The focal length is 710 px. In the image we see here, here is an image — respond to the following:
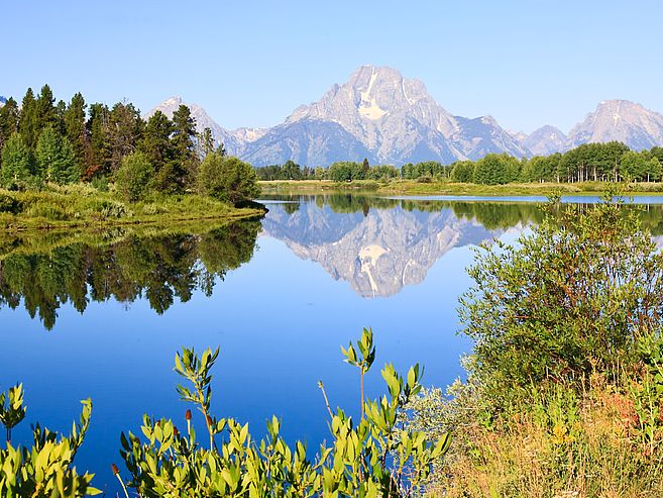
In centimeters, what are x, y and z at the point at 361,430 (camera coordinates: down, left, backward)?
(125, -21, -483)

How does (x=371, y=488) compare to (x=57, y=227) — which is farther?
(x=57, y=227)

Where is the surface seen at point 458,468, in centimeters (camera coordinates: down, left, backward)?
(376, -218, -1199)

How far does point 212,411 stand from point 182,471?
13.8 meters

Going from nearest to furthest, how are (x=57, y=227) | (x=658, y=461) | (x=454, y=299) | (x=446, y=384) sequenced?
1. (x=658, y=461)
2. (x=446, y=384)
3. (x=454, y=299)
4. (x=57, y=227)

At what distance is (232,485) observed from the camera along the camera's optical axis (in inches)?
174

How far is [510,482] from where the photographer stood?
32.1 feet

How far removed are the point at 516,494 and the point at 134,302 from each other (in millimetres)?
30097

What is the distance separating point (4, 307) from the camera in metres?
34.6

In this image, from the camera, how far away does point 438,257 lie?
5807 cm

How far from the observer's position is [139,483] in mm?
5227

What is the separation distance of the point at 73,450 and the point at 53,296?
34.7 m

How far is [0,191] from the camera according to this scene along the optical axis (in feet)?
244

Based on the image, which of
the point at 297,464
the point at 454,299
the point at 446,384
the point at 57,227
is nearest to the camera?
the point at 297,464

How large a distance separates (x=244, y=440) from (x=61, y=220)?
74015mm

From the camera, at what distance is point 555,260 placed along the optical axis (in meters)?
15.2

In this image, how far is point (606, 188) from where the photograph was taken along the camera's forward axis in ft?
51.5

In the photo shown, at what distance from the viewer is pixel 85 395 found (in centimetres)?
2060

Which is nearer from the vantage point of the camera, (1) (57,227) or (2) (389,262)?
(2) (389,262)

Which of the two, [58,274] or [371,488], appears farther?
[58,274]

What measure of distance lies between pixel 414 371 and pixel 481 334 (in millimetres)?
11015

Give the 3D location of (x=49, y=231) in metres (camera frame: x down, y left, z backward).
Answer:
(-1.63, 27.17, -69.01)

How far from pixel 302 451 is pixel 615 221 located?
12799 millimetres
